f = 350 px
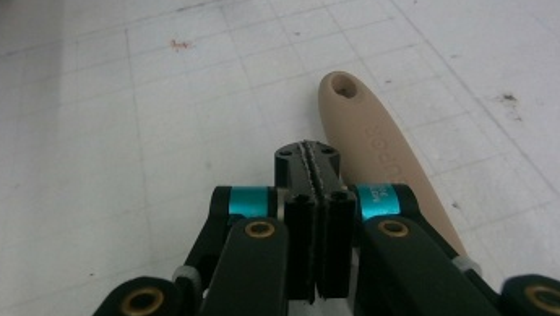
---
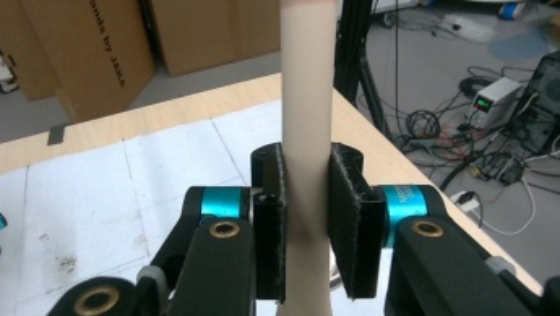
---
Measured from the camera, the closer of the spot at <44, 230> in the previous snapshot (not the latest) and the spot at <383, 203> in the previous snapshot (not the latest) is the spot at <383, 203> in the previous snapshot (not the latest).
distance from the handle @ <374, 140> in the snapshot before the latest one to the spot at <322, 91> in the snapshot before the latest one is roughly 3.5 cm
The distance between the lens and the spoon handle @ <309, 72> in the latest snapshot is 9.0 cm.
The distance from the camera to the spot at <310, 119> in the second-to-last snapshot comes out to 13.4 cm.
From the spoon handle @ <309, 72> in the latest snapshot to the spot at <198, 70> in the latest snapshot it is 186.6 cm.
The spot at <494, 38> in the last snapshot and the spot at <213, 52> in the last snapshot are 170.4 cm apart.
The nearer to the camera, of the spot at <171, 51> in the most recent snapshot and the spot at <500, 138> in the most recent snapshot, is the spot at <500, 138> in the most recent snapshot.
